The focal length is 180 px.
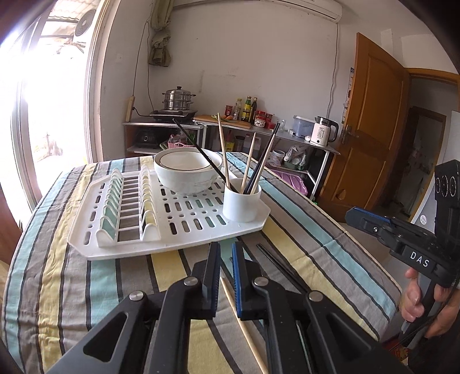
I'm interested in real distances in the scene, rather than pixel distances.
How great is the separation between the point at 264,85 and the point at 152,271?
1.753 meters

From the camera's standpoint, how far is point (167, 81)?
4.714ft

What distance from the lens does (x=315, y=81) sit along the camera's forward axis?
1287 millimetres

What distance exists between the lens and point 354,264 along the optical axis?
10.99 inches

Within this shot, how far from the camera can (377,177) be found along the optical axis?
1351 mm

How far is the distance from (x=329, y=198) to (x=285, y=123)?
2.794 ft

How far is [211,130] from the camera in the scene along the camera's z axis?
154.8 centimetres

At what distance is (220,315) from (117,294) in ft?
0.451

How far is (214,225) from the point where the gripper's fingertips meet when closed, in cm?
19.1

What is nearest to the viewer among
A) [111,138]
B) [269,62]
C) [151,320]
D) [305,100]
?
[151,320]

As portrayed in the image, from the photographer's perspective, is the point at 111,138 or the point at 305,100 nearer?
the point at 111,138

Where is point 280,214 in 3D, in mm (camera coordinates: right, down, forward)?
(124, 30, 397)

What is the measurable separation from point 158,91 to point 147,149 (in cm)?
68.3

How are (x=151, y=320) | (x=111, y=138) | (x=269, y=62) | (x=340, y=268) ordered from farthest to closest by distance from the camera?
(x=269, y=62) → (x=111, y=138) → (x=340, y=268) → (x=151, y=320)

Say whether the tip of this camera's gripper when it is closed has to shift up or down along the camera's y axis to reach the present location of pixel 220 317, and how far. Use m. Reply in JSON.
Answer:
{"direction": "down", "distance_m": 0.108}

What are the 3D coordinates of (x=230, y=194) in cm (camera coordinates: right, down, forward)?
(0.5, -1.2, 31.0)

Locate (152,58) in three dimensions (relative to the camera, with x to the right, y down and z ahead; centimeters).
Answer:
(-74.6, -140.8, 118.5)

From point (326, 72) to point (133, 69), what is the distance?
71.24 inches

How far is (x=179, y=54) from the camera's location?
1281 millimetres

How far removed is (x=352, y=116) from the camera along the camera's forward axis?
1.098 m

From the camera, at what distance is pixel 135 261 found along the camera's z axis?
230 mm

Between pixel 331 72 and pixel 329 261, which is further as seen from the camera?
pixel 331 72

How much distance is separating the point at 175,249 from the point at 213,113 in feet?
5.392

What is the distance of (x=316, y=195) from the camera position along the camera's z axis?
1.550m

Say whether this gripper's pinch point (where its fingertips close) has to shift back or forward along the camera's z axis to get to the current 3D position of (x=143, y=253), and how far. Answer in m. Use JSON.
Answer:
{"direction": "forward", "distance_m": 0.102}

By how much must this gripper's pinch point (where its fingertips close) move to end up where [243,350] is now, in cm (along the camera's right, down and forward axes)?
(1.8, 13.6, 1.8)

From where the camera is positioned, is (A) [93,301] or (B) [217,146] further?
(B) [217,146]
